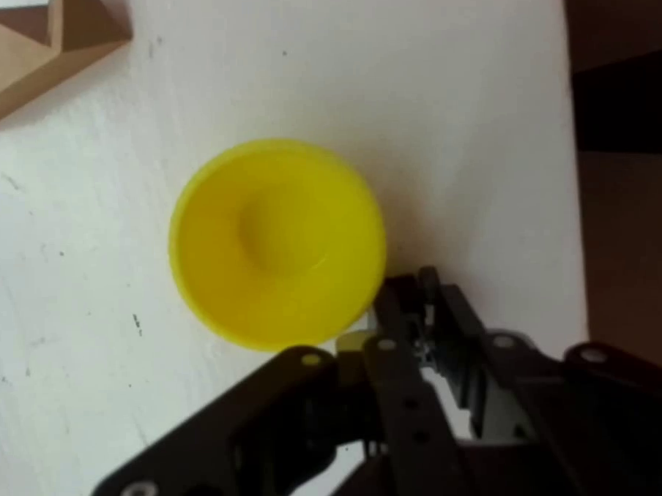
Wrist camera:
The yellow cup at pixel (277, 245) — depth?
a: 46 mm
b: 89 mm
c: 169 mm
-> c
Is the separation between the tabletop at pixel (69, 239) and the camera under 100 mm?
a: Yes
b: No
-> b
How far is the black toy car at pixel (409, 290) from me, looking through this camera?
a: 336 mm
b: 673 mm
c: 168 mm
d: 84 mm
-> c
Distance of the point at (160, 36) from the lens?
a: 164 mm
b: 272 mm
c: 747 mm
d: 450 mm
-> a
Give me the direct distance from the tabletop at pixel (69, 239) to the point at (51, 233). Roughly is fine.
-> 6 mm.
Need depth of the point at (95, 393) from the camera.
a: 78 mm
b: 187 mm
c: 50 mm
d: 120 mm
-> b
